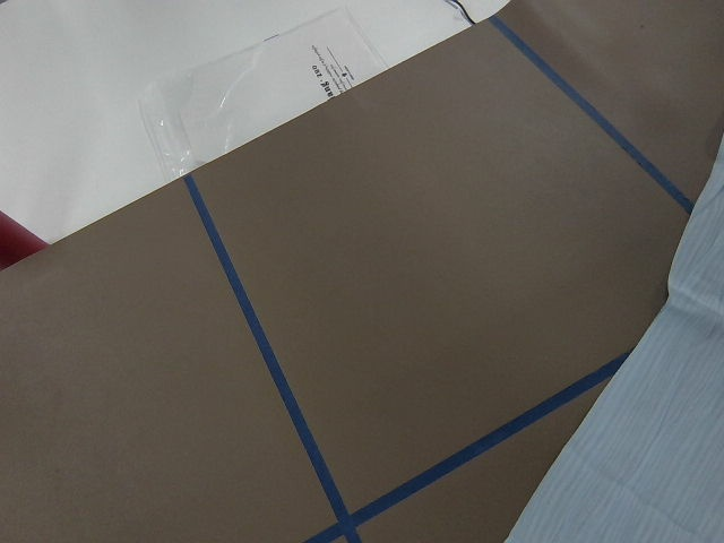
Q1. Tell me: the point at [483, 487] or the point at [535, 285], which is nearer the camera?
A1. the point at [483, 487]

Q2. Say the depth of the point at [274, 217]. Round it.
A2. 55 centimetres

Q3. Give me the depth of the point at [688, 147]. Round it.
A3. 51 centimetres

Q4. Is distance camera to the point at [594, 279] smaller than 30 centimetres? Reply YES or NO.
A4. NO

